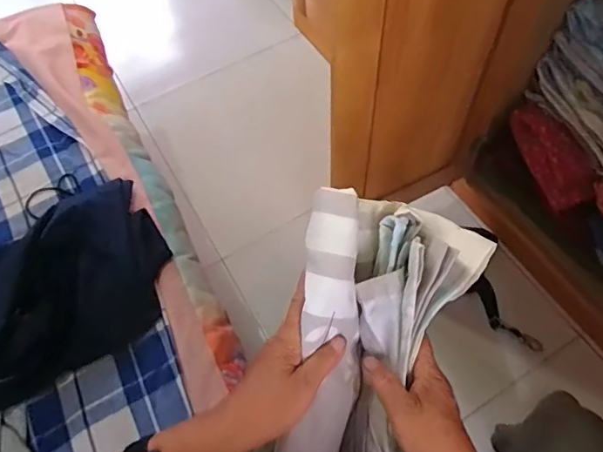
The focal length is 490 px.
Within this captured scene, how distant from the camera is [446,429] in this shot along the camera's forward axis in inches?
14.63

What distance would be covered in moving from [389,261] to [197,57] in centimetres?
182.4

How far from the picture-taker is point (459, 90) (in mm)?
872

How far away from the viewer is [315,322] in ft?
1.267

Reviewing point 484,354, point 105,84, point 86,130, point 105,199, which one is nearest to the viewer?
point 105,199

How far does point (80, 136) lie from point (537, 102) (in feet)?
2.860

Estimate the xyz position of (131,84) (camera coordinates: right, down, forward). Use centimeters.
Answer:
(-89.3, -74.1, 255.6)

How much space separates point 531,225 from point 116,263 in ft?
2.883

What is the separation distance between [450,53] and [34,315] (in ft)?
2.363

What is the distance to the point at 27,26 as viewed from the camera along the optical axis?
94.6cm

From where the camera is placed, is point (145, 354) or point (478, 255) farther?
point (145, 354)

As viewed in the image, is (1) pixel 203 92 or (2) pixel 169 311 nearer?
(2) pixel 169 311

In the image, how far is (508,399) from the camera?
1.036m

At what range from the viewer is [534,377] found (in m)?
1.035

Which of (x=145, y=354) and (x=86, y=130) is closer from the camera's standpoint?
(x=145, y=354)

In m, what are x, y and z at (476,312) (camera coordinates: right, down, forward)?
(0.383, 0.189, 1.087)

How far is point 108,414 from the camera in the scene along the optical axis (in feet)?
2.015

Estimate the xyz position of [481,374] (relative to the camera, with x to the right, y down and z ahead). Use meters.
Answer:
(0.381, 0.313, 1.055)

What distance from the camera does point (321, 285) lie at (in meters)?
0.389

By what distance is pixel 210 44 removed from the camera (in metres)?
1.998

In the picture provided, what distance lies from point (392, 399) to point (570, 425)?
298 millimetres

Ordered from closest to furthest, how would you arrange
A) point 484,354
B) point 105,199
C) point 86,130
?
point 105,199 → point 86,130 → point 484,354

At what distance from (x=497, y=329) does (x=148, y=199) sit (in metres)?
0.778
